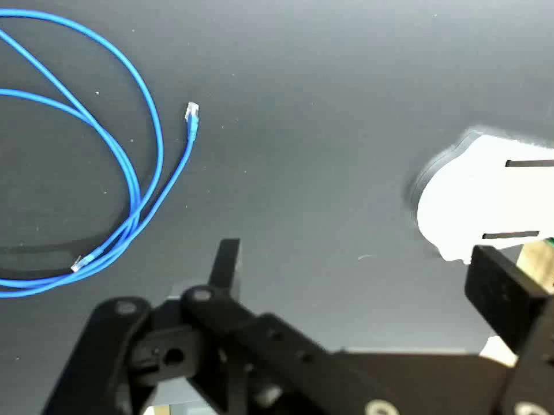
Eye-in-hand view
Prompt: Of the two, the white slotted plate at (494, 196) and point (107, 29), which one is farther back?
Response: the white slotted plate at (494, 196)

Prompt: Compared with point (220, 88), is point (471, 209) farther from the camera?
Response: yes

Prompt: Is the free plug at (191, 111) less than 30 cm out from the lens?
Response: no

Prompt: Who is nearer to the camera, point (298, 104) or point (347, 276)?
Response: point (298, 104)

